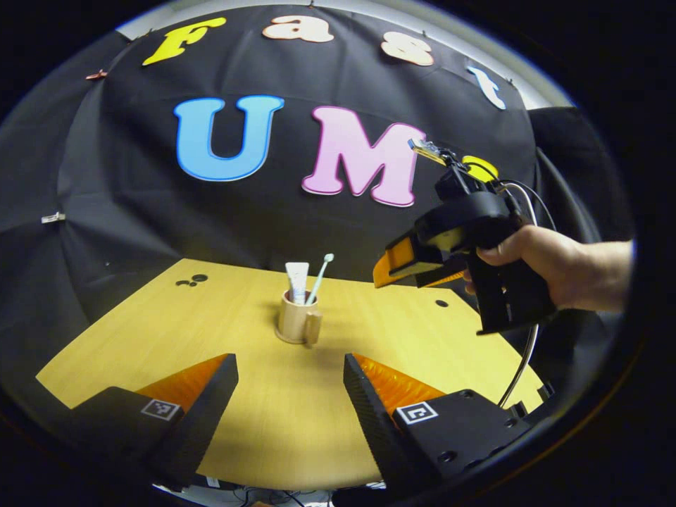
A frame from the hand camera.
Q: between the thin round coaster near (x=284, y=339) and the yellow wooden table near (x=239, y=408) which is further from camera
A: the thin round coaster
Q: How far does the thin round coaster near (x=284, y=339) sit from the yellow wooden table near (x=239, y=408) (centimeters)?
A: 20.2 cm
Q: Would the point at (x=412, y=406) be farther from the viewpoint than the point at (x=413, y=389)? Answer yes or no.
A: no
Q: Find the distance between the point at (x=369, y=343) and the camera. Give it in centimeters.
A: 46.7 cm
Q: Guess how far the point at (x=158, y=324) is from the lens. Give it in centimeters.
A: 34.2 cm
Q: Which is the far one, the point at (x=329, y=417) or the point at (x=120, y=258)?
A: the point at (x=120, y=258)
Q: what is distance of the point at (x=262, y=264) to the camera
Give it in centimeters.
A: 73.8 cm
